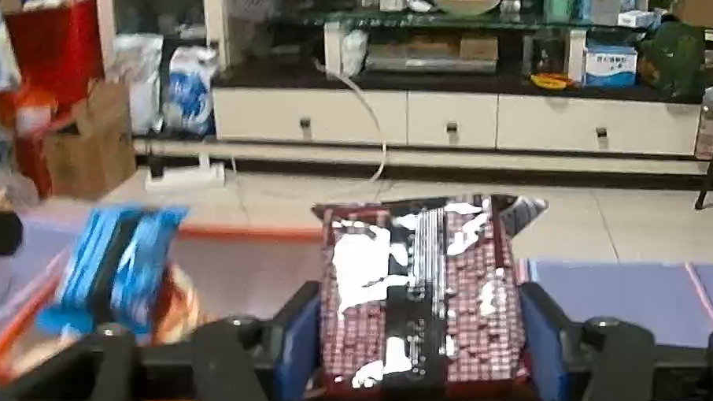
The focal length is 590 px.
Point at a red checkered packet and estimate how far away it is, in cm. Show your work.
Pixel: (418, 291)
Opposite edges: (322, 303), (517, 294)
Size in the image = sqrt((517 - 322)^2 + (303 - 294)^2) = 195 px
Actual size: about 4.2 cm
Distance from the camera = focal length * actual size / size in the image = 590 * 4.2 / 195 = 12.7 cm
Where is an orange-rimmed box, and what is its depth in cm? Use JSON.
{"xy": [286, 255], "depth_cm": 38.1}
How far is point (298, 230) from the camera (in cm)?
37.9
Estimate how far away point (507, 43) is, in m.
1.701
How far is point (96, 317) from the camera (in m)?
0.258
